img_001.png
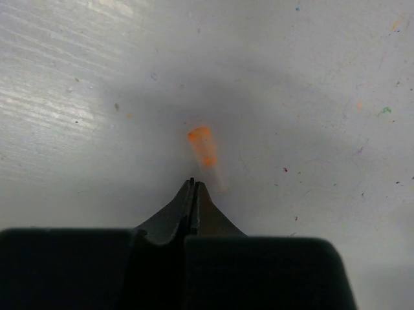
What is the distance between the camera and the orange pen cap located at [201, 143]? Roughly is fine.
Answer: 145 mm
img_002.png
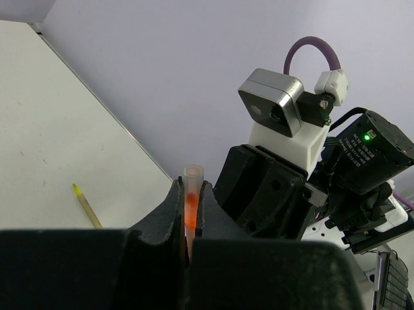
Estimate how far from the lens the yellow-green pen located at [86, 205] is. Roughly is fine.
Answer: 468 mm
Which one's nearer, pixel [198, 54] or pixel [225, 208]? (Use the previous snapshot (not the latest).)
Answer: pixel [198, 54]
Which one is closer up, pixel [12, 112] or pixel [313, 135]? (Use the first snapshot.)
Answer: pixel [12, 112]
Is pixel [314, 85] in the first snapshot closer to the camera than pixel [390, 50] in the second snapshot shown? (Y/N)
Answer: Y
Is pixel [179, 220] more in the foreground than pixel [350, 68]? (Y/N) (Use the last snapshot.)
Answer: Y
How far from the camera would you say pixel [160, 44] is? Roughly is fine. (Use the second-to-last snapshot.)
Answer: 122 mm
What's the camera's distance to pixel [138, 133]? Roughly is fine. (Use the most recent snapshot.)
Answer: 775 mm
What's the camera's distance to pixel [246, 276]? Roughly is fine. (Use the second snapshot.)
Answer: 30 mm
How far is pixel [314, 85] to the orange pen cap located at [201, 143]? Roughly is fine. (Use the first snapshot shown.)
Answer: 75 mm
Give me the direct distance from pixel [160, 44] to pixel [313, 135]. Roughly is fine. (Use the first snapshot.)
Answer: 106 mm
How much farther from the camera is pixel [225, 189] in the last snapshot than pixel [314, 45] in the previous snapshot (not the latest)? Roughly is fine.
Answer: 54 mm
